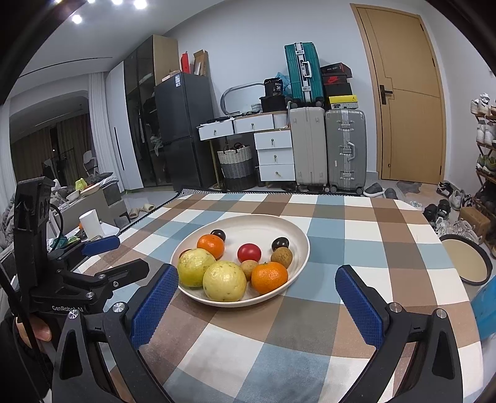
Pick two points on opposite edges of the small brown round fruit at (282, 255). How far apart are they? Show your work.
Physical size: about 2.6 cm
Edges: (273, 251), (292, 260)
Size in the image = sqrt((292 - 273)^2 + (260 - 251)^2) = 21 px
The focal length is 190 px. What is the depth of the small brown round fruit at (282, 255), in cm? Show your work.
Depth = focal length * physical size / size in the image = 190 * 2.6 / 21 = 23.5 cm
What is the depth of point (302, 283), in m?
0.21
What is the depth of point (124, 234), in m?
0.40
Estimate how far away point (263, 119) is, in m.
1.51
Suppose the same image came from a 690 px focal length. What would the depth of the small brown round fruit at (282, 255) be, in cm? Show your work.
Depth = focal length * physical size / size in the image = 690 * 2.6 / 21 = 85.4 cm
